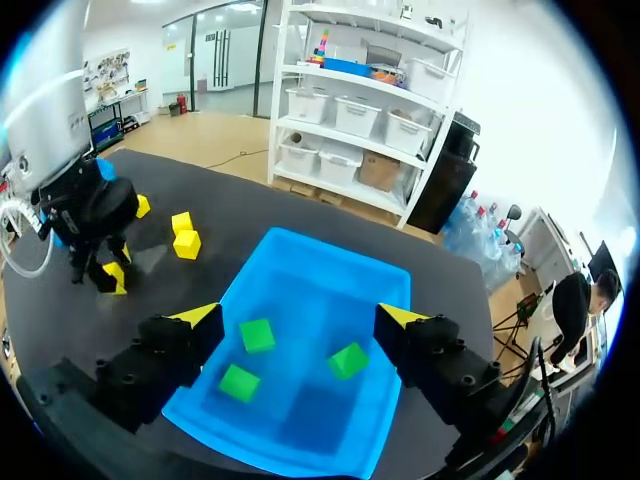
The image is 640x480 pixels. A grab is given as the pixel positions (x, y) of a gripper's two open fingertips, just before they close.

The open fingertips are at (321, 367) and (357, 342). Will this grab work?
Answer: Yes

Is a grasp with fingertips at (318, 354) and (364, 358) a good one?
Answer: No

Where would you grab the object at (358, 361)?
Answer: [[324, 389], [357, 333]]

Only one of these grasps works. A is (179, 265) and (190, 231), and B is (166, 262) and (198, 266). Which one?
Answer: A

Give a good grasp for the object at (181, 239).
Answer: [[179, 262], [199, 234]]

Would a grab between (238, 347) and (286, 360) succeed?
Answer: No

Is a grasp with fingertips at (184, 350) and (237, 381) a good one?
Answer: No

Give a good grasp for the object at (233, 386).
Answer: [[220, 371], [266, 397]]

